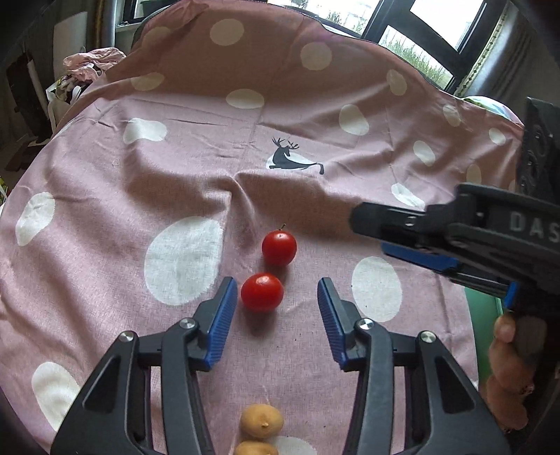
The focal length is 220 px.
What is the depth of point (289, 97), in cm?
33.2
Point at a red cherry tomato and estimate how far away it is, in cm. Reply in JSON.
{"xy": [263, 289], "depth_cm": 13.8}
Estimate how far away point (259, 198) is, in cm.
18.7
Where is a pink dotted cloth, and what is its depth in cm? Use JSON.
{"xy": [242, 120], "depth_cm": 27.6}
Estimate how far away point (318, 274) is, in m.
0.183
